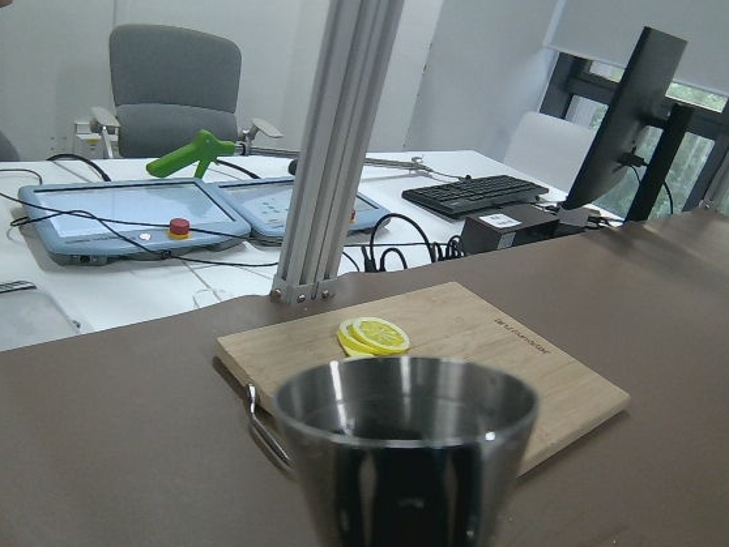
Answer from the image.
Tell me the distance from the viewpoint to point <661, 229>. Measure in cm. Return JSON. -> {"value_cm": 122}
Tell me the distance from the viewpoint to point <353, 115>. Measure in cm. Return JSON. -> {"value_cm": 56}
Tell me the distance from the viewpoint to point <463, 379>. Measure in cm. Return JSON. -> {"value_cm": 28}
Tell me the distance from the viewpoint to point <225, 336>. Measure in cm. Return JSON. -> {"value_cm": 56}
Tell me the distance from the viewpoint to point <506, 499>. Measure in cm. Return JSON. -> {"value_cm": 25}
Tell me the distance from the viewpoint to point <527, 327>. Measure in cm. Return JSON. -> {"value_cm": 72}
